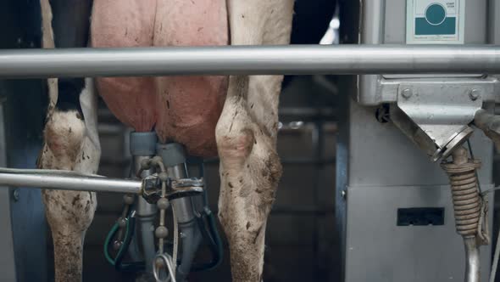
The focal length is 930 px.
Operator: Judging from the image, how far is the metal chain seen at (123, 221) from the blue label on panel seen at (437, 28)?
Robot: Roughly 72 cm
Operator: Find the distance between the metal bracket seen at (438, 113) and the camera.
Robot: Roughly 176 cm
Operator: what depth is the metal chain seen at (123, 221) at
Robot: Roughly 186 cm
Operator: Find the depth of point (147, 96).
Robot: Roughly 186 cm
Operator: how far away is the blue label on panel seen at (437, 28) from the camera in this shot
Robot: Roughly 180 cm
Operator: Point (463, 177) is less than 300 cm from camera, true?
Robot: Yes
Operator: Tell me the distance from the viewpoint to point (23, 235).
Robot: Roughly 199 cm
